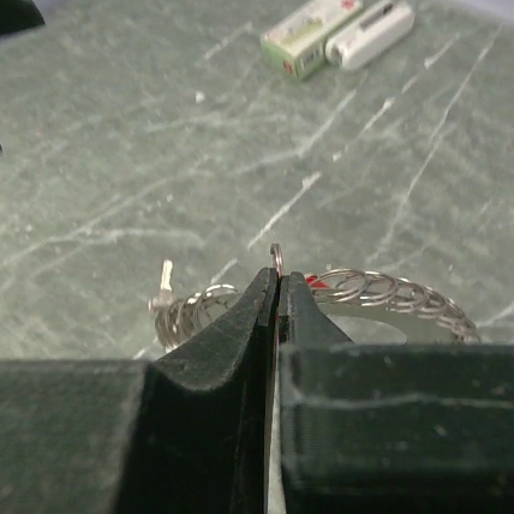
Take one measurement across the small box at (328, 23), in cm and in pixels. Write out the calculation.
True size ≈ 12.1 cm
Opposite edges: (273, 64), (361, 0)
Size in the image = √((361 − 273)² + (64 − 0)²) = 109 px
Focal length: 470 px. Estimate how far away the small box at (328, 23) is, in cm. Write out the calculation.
Distance = focal length × true size / size in the image = 470 × 12.1 / 109 = 52.2 cm
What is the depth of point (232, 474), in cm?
6.2
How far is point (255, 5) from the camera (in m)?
0.60
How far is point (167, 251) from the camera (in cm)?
42.3
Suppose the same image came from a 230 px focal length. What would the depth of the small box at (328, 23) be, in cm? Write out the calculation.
Distance = focal length × true size / size in the image = 230 × 12.1 / 109 = 25.5 cm
